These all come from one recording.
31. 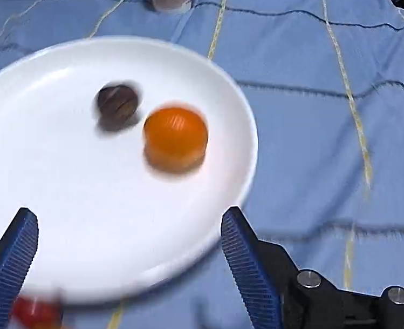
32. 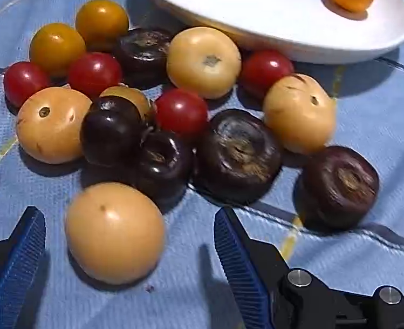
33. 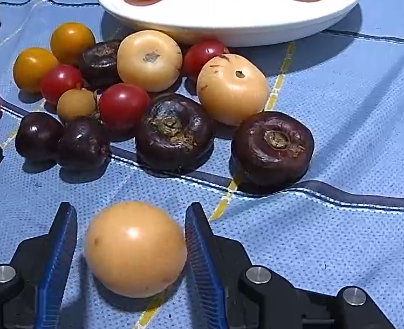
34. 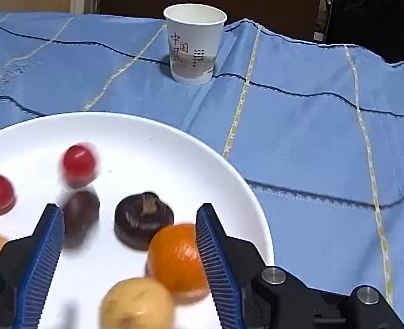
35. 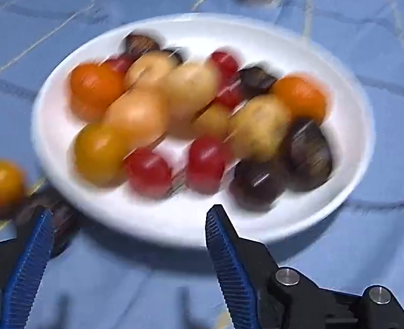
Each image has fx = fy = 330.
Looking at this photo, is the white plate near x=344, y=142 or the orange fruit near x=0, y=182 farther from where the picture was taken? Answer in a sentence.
My answer is the white plate.

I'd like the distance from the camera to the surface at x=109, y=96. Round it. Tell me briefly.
23cm, roughly.

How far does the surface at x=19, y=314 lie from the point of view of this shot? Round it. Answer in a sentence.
I'd say 7cm.

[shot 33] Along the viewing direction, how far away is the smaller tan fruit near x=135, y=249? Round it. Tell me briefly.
Looks like 11cm.

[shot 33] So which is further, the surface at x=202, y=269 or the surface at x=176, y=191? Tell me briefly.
The surface at x=176, y=191, by depth.

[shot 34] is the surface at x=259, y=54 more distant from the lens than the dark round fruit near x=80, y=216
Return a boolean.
True

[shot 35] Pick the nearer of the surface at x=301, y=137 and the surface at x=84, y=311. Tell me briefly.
The surface at x=84, y=311, by the look of it.

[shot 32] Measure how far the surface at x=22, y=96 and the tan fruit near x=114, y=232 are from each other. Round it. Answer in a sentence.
That's roughly 11cm.

